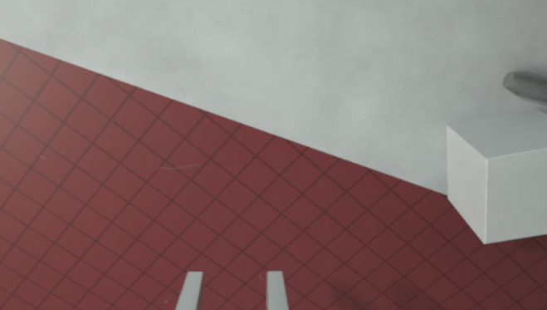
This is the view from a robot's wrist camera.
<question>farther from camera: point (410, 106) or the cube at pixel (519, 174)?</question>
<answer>point (410, 106)</answer>
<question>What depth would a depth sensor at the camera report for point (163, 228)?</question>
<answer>247 mm</answer>
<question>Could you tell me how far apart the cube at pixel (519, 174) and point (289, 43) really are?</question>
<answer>118 mm</answer>
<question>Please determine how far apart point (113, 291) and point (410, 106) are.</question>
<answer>208 mm</answer>
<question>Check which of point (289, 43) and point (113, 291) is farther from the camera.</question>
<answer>point (113, 291)</answer>
